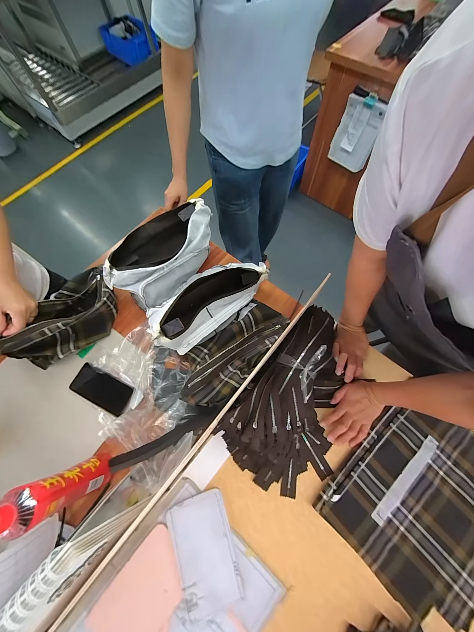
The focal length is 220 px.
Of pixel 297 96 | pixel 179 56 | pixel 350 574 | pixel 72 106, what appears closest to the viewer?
pixel 350 574

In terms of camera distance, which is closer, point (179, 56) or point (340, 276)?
point (179, 56)

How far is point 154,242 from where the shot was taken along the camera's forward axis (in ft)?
1.838

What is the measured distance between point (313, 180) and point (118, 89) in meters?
1.737

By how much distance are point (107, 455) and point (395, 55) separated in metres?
1.653

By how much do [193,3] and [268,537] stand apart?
101.9 cm

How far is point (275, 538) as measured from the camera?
0.437m

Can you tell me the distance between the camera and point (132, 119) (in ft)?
6.388

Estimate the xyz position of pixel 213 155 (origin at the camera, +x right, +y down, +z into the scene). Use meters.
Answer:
(-0.073, -0.488, 0.658)

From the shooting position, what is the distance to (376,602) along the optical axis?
15.57 inches

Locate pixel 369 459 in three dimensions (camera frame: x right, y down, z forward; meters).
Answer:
(0.287, 0.310, 0.466)

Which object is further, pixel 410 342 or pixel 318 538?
pixel 410 342

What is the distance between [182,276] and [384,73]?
3.942 feet

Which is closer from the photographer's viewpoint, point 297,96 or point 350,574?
point 350,574

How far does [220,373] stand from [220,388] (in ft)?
0.117

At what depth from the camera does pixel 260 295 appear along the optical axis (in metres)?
0.615

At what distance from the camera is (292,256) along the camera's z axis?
168.0 cm

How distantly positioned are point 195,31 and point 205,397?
742 mm

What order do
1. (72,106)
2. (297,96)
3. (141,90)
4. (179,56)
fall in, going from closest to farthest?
(179,56) → (297,96) → (72,106) → (141,90)

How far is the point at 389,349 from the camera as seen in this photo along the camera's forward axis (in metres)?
0.704

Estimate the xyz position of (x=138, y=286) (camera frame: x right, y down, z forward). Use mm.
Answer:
(-237, -72, 519)

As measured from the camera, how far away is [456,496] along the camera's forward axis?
0.433 m

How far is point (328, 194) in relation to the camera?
4.625 feet
